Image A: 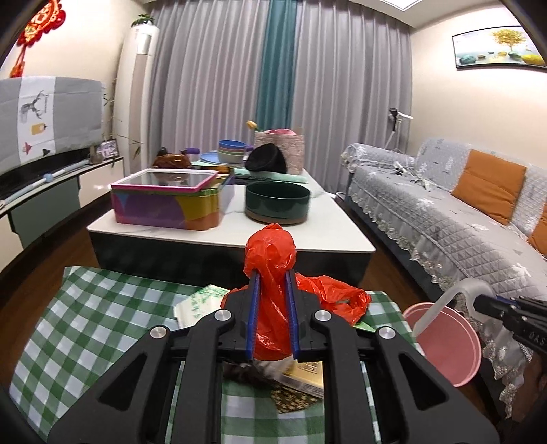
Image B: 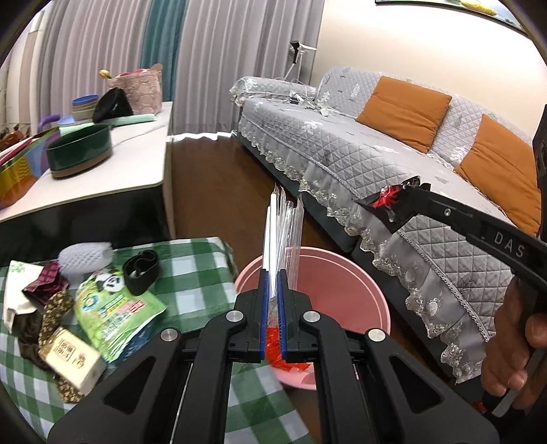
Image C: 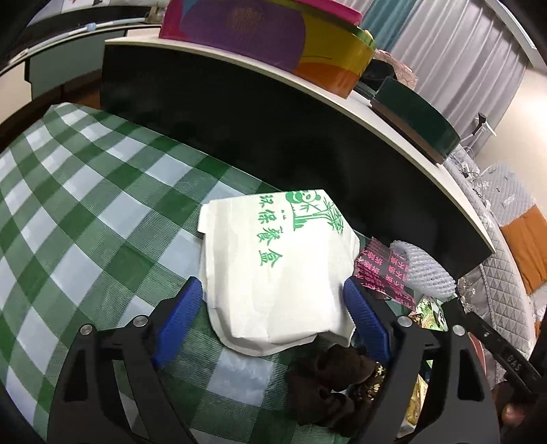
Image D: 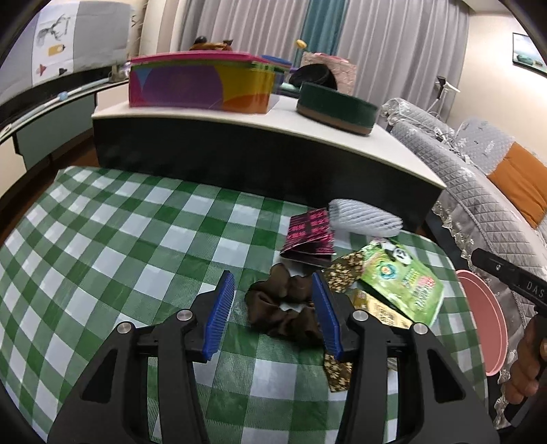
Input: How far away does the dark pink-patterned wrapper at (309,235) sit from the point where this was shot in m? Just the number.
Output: 0.2
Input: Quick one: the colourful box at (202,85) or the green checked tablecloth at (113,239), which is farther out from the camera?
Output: colourful box
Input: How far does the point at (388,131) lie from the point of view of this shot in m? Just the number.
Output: 1.4
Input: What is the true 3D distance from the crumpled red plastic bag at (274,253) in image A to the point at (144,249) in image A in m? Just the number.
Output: 0.3
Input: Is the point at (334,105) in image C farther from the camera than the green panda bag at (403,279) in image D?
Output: No.
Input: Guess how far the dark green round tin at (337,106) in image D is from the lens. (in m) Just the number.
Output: 0.3
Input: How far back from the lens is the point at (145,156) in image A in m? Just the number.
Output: 1.7
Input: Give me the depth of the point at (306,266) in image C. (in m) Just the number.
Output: 0.1
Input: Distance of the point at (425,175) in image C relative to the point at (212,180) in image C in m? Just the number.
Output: 0.2
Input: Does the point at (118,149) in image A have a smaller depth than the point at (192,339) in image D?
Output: No.
